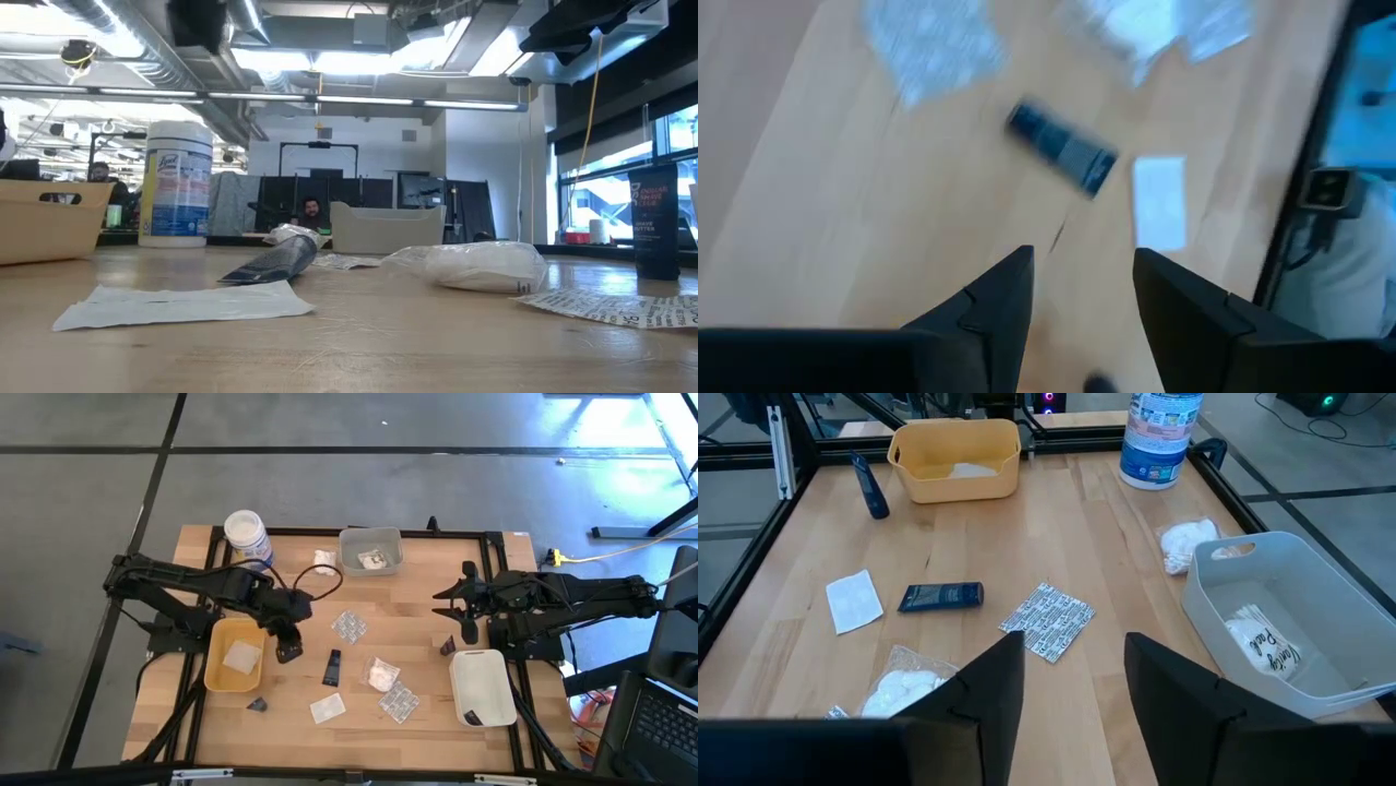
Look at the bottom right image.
A string stretched from the point at (865, 507) to the point at (1341, 423) would measure 372.7 centimeters.
The camera sees the point at (865, 507) at a depth of 57.7 centimeters.
In camera coordinates, the point at (1341, 423) has a depth of 284.8 centimeters.
The distance from the camera to the point at (1096, 463) comes out to 67.9 centimeters.
The point at (1320, 414) and the point at (802, 676) sit about 395.1 centimeters from each other.
